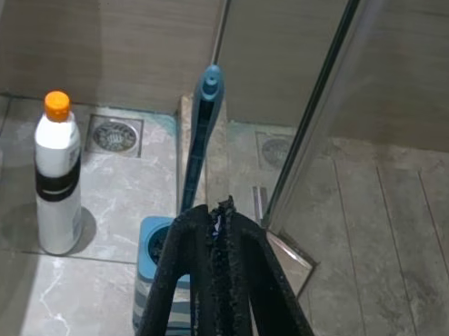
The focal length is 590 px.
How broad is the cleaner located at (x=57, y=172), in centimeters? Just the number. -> 6
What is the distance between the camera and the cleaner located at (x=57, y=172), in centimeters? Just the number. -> 78
